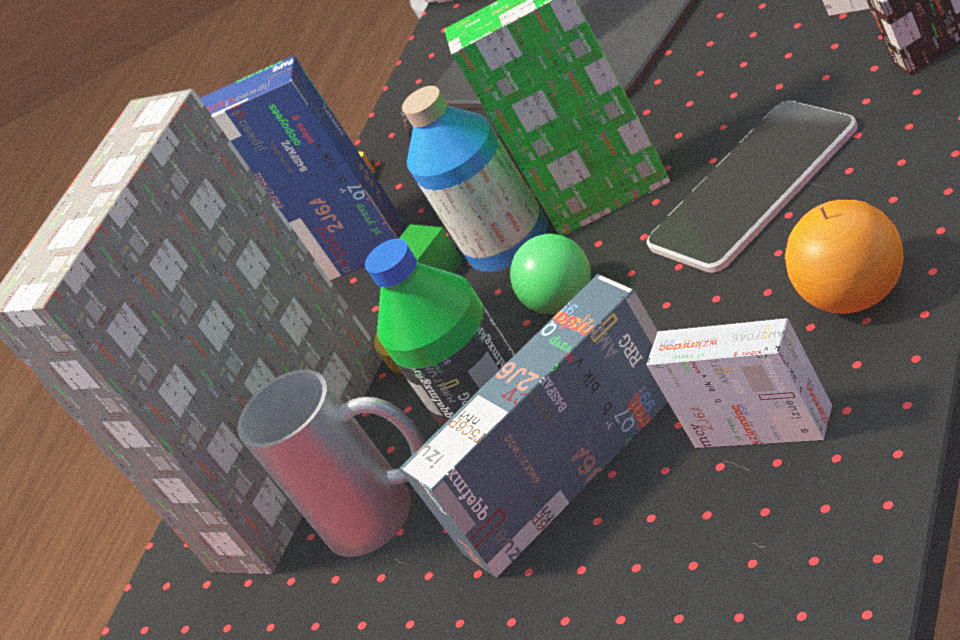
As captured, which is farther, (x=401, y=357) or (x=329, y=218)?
(x=329, y=218)

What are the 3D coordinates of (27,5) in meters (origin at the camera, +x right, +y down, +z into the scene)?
(-1.009, -0.701, 3.910)

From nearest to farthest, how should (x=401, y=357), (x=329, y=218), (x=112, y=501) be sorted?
(x=401, y=357) → (x=329, y=218) → (x=112, y=501)

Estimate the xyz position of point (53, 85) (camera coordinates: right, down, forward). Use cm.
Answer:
(-98.2, -54.0, 403.5)

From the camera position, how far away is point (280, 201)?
4.504ft

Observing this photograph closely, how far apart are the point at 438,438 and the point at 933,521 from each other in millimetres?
298

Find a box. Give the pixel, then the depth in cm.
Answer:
(307, 165), 135.1 cm

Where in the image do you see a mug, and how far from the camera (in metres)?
[329,459], 1.119 metres

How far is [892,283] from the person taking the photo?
1086 millimetres

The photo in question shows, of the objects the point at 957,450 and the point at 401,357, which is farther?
the point at 401,357

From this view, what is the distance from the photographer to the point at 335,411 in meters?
1.120

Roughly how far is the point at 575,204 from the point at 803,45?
223 millimetres

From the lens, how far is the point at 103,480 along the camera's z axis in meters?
2.853

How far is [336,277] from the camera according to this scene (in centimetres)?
142.2

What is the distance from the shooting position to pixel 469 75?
1.226 meters

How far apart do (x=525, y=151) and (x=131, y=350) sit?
33.4cm

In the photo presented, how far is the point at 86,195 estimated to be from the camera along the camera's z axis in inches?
44.16

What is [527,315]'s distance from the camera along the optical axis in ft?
4.165

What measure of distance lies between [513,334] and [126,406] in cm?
29.9
